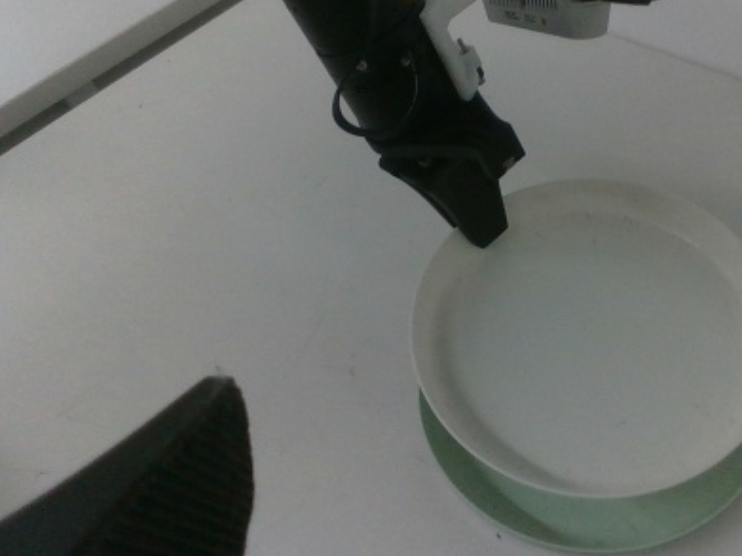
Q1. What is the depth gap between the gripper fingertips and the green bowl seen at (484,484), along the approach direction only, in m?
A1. about 0.267 m

